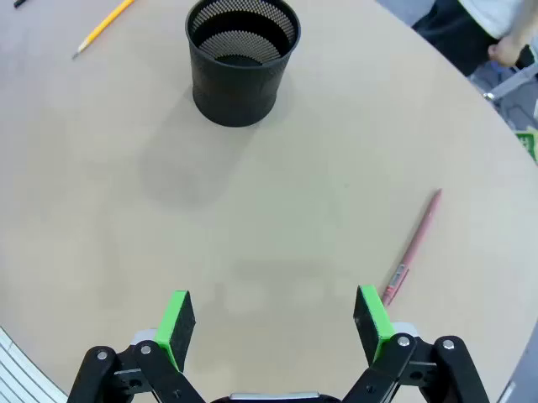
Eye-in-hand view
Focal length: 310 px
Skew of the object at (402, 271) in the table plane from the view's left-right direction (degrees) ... 57 degrees
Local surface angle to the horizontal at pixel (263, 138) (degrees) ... 0 degrees
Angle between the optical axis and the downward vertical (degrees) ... 13 degrees
